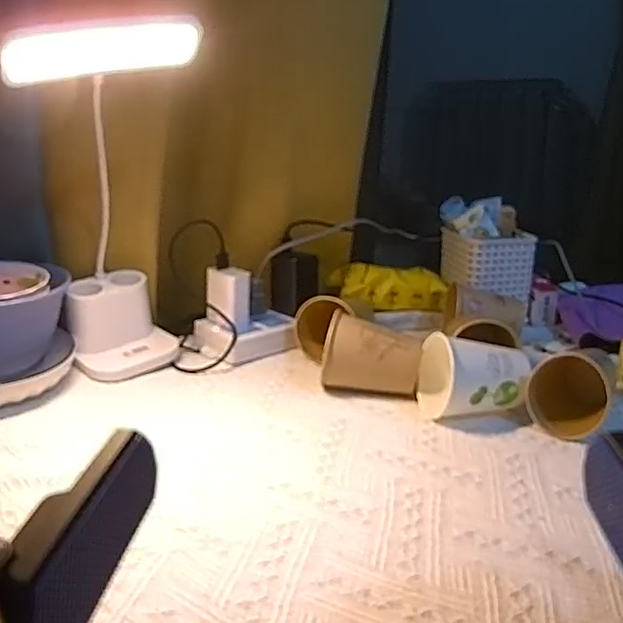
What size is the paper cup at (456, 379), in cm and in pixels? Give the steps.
Actual size ≈ 9.2 cm
Edge pixels: (418, 372), (523, 393)
Size in the image = √((523 - 418)² + (393 - 372)²) = 107 px
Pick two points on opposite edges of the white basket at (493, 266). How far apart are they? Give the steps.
Actual size ≈ 12.2 cm
Edge pixels: (440, 261), (534, 267)
Size in the image = √((534 - 440)² + (267 - 261)²) = 94 px
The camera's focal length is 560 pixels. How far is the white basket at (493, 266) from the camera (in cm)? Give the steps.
Distance from the camera = focal length · actual size / size in the image = 560 · 12.2 / 94 = 72.7 cm
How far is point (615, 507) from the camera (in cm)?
9.5
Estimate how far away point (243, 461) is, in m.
0.379
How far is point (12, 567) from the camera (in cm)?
6.4
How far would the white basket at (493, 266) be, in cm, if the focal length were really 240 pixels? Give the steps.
Distance from the camera = focal length · actual size / size in the image = 240 · 12.2 / 94 = 31.1 cm
